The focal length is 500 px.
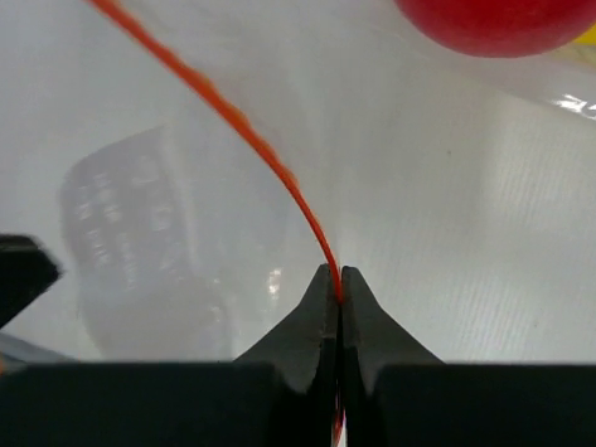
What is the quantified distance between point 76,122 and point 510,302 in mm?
313

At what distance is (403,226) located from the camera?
11.36 inches

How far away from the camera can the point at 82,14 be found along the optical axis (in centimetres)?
34.1

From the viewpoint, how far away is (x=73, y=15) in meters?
0.344

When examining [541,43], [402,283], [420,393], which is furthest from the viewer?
[402,283]

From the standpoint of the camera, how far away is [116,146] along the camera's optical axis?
0.351 metres

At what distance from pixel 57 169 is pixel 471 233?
29.4 cm

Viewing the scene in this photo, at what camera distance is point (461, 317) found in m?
0.287

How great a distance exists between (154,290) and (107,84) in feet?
0.476

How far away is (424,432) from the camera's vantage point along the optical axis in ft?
0.100

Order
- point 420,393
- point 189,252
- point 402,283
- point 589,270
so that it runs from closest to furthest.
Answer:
1. point 420,393
2. point 589,270
3. point 402,283
4. point 189,252

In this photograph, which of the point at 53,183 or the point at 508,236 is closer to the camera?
the point at 508,236

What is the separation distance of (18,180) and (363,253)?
26.9 cm

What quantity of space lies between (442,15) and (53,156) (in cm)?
32.1

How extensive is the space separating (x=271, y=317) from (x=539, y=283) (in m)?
0.170

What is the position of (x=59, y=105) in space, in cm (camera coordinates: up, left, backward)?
(8.4, 16.7, -36.2)

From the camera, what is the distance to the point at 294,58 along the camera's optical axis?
293mm

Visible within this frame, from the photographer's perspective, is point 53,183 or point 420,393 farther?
point 53,183

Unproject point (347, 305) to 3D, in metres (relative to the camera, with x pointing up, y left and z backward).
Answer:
(-0.018, -0.011, -0.111)

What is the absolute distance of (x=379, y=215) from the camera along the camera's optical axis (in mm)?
293

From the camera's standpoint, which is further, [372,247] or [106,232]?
[106,232]

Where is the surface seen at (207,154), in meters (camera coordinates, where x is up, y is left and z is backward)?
(0.045, 0.058, -0.327)

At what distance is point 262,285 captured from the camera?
0.331 meters
